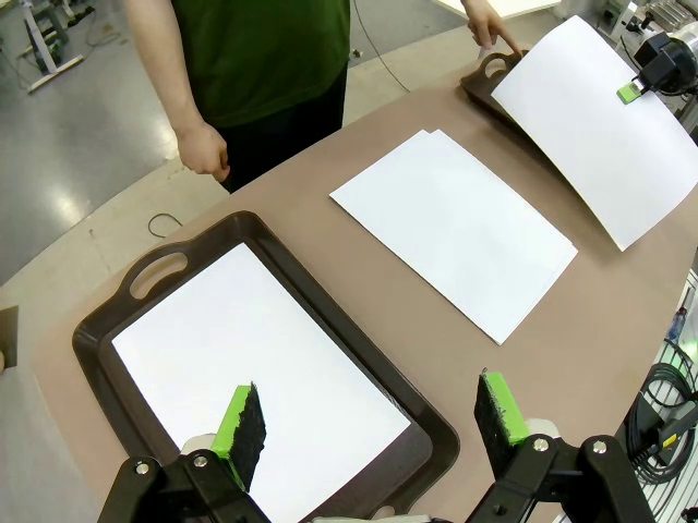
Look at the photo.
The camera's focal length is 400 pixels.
Looking at the spot at (291, 235) and the spot at (73, 201), the one further back is the spot at (73, 201).
Of the spot at (558, 406) and the spot at (554, 122), the shallower in depth is the spot at (558, 406).
The 3D distance between the spot at (168, 294) and the spot at (35, 241) comes to 156.6cm.
Seen from the camera, the spot at (115, 331) lies at a depth of 42.2cm.
Seen from the camera, the spot at (35, 241) lies further off than the spot at (168, 294) by about 96.5cm.
